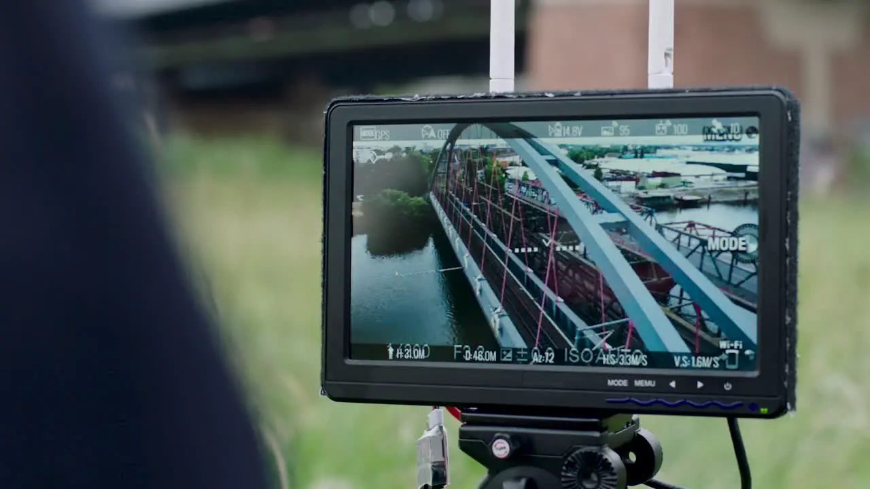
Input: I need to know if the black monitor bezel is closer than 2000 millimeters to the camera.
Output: Yes
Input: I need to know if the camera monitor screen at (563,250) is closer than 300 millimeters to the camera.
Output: No
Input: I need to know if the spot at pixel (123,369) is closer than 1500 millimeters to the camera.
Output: Yes
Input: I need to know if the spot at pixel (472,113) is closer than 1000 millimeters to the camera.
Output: Yes
